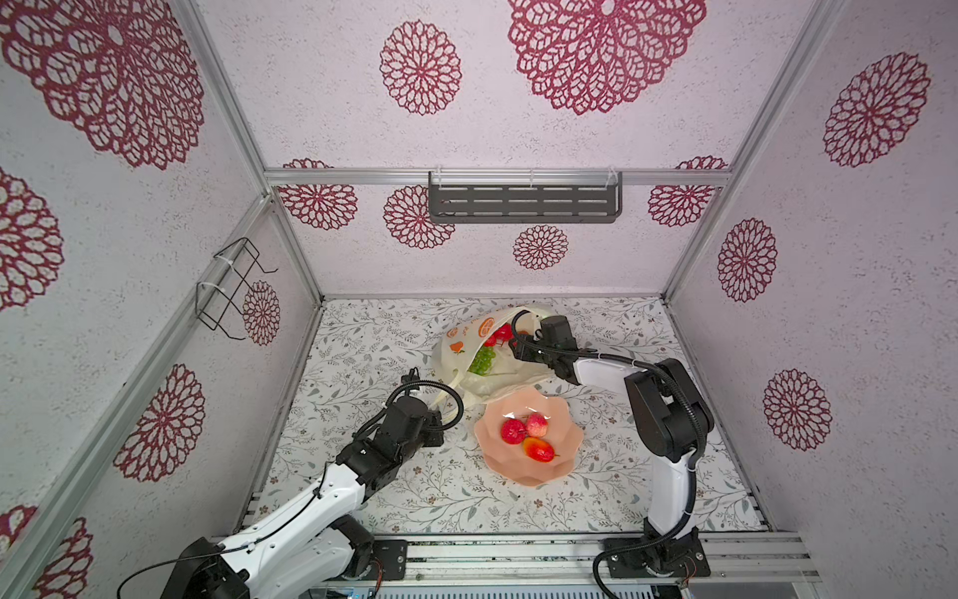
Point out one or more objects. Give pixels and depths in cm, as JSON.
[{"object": "red yellow peach", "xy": [538, 425], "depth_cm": 88.5}]
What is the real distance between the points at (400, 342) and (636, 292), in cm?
81.3
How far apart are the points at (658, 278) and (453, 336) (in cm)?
73.6
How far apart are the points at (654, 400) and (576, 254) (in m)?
0.711
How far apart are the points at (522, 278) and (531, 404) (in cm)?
46.6
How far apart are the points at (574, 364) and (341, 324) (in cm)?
75.8
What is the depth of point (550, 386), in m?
1.029
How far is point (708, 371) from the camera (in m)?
1.107
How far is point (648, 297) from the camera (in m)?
1.249
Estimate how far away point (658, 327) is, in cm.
116.2
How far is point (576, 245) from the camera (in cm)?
114.0
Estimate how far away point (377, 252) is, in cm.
113.7
